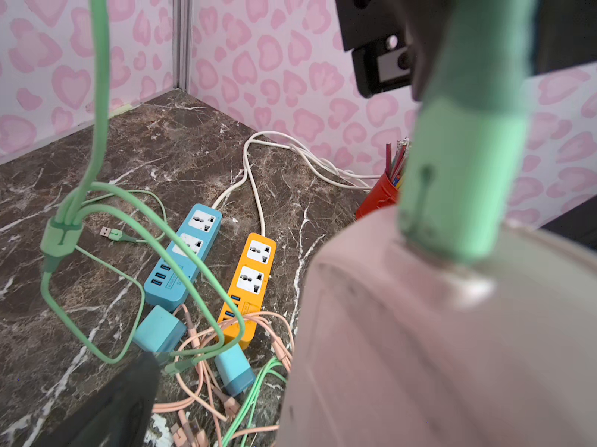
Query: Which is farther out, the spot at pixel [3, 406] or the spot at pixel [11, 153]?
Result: The spot at pixel [11, 153].
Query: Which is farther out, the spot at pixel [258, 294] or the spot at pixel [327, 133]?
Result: The spot at pixel [327, 133].
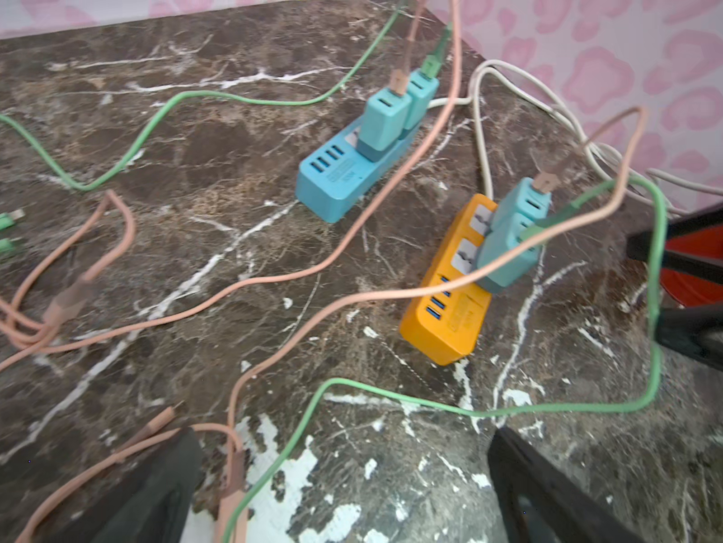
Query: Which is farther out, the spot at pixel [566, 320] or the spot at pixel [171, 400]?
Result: The spot at pixel [566, 320].
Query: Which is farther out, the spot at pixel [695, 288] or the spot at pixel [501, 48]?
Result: The spot at pixel [501, 48].
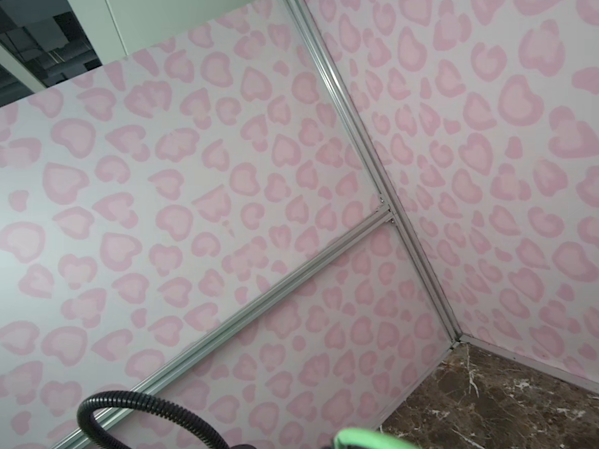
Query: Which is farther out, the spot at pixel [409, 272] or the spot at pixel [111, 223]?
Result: The spot at pixel [409, 272].
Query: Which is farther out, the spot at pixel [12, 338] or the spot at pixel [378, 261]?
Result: The spot at pixel [378, 261].
